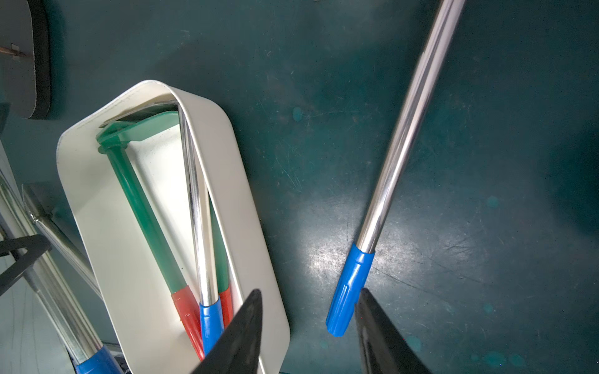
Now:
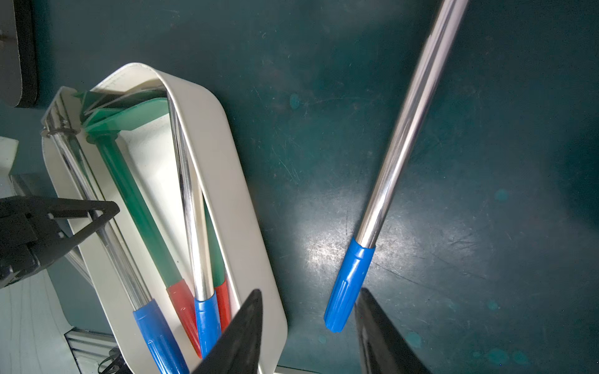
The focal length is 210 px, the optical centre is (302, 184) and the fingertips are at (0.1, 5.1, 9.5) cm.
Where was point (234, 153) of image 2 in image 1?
[239, 163]
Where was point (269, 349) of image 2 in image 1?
[271, 353]
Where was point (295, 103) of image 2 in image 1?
[298, 116]
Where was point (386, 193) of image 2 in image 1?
[385, 199]
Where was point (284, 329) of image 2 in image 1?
[286, 334]
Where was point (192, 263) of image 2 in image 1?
[198, 269]
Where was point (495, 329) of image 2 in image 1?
[492, 332]
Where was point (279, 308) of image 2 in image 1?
[281, 313]
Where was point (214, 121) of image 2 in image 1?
[222, 133]
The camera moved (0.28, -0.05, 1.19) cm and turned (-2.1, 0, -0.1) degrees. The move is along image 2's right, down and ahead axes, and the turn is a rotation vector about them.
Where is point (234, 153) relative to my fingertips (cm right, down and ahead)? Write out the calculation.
Match in image 1: (239, 163)
Lens distortion: small
With the camera's turn undone = (239, 163) rotated by (2.1, 0, 0.1) degrees = (239, 155)
Shift in x = 239 − 234 = 5 px, too small to triangulate
Depth ≈ 24.9 cm
Right of the camera ≈ -8.1 cm
Down from the camera ≈ -3.4 cm
Offset = (right, down, depth) − fingertips = (-8.1, -3.4, 24.9) − (0.1, 5.1, 9.5) = (-8.2, -8.5, 15.4) cm
Would the fingertips close on that exact spot? no
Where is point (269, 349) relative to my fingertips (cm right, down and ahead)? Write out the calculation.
Match in image 1: (271, 353)
Lens distortion: small
With the camera's turn undone = (271, 353) rotated by (2.1, 0, 0.1) degrees = (272, 341)
Shift in y = 341 − 349 = -8 px, too small to triangulate
Depth ≈ 23.5 cm
Right of the camera ≈ -3.8 cm
Down from the camera ≈ 17.2 cm
Offset = (right, down, depth) − fingertips = (-3.8, 17.2, 23.5) − (0.1, 5.1, 9.5) = (-3.9, 12.1, 14.0) cm
Would the fingertips close on that exact spot? no
